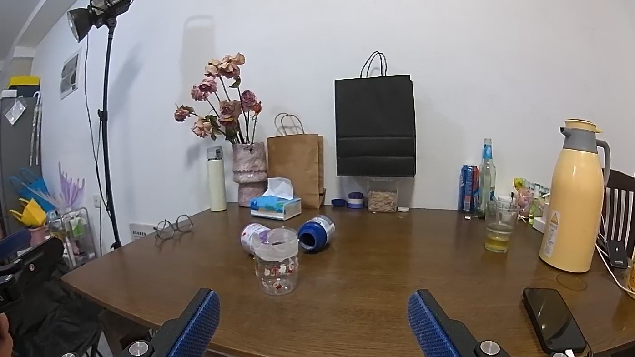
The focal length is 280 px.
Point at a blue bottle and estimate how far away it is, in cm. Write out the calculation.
Pixel: (317, 232)
Opposite edges: (306, 222), (326, 244)
Apparent size = sqrt((326 - 306)**2 + (244 - 222)**2) = 30 px
True size ~ 6.2 cm
Depth = focal length * true size / apparent size = 280 * 6.2 / 30 = 57.9 cm
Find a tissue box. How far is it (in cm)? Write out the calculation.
Pixel: (274, 208)
Opposite edges: (250, 206), (301, 209)
Apparent size = sqrt((301 - 250)**2 + (209 - 206)**2) = 51 px
True size ~ 16.2 cm
Depth = focal length * true size / apparent size = 280 * 16.2 / 51 = 88.9 cm
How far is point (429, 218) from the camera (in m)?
0.830
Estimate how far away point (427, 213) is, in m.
0.885
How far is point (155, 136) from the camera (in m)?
1.202
